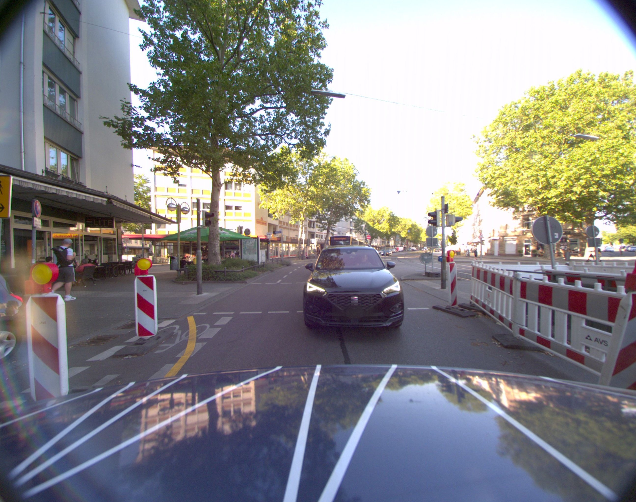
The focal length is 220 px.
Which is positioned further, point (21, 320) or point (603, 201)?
point (603, 201)

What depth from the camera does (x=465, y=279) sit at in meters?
5.10

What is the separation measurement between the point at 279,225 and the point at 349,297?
3911 cm

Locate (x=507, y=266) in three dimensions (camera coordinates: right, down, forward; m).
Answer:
(16.68, 1.14, 19.79)

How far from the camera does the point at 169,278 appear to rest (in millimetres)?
13004

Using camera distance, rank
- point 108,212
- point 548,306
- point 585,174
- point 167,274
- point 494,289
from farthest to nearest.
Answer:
point 585,174 > point 167,274 > point 108,212 > point 494,289 > point 548,306

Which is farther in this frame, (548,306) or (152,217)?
(152,217)

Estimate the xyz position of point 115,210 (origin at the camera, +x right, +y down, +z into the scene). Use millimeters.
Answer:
(-10015, -2093, 10955)

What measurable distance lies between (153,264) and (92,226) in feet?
59.6

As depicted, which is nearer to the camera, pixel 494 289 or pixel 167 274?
pixel 494 289

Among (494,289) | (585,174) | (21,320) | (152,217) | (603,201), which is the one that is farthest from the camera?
(603,201)

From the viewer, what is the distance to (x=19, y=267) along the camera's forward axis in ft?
29.1

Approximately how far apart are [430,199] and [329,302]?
63.8 meters

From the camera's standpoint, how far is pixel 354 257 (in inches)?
208

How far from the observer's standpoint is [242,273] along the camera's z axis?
36.5ft

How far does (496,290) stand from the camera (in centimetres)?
417

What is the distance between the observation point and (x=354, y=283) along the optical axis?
416 cm

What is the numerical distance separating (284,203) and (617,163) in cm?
3230

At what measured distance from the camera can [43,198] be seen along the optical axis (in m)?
7.98

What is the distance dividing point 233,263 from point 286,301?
6.59m

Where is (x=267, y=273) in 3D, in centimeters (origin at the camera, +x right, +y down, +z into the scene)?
(-327, 129, 1413)

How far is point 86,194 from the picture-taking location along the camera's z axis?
7805 mm

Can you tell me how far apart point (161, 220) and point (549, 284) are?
60.1ft
